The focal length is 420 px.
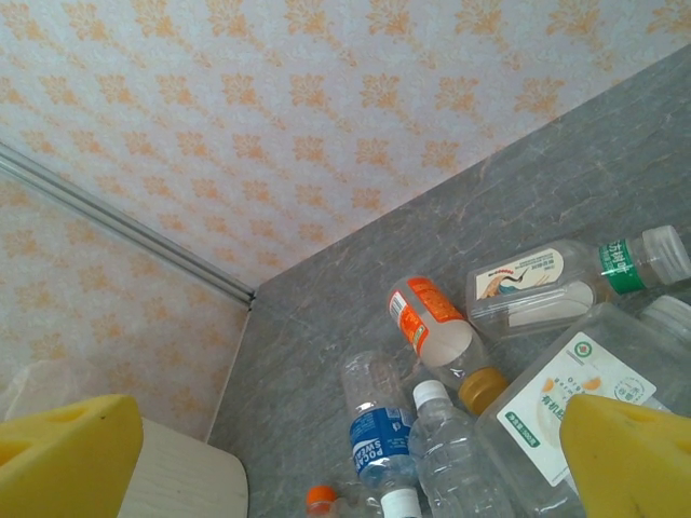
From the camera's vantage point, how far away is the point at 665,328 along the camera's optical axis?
0.859ft

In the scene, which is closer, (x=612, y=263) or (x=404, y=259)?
(x=612, y=263)

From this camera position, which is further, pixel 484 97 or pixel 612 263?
pixel 484 97

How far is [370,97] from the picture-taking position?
53.6 cm

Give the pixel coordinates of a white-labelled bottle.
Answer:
(572, 389)

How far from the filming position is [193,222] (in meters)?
0.809

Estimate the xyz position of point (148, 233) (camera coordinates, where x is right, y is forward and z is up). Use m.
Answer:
(-0.404, 0.843, 0.044)

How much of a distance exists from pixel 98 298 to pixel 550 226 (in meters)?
0.750

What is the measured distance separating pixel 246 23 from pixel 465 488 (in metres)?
0.517

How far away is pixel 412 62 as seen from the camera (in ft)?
1.607

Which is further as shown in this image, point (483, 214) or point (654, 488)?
point (483, 214)

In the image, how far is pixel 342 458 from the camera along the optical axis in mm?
470

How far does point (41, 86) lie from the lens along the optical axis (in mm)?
610

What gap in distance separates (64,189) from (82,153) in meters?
0.104

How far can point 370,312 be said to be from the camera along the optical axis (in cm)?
57.3

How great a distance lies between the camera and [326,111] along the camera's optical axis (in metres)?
0.563

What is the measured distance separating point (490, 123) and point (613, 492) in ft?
1.702

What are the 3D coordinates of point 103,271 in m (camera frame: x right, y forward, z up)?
(-0.462, 0.784, -0.030)
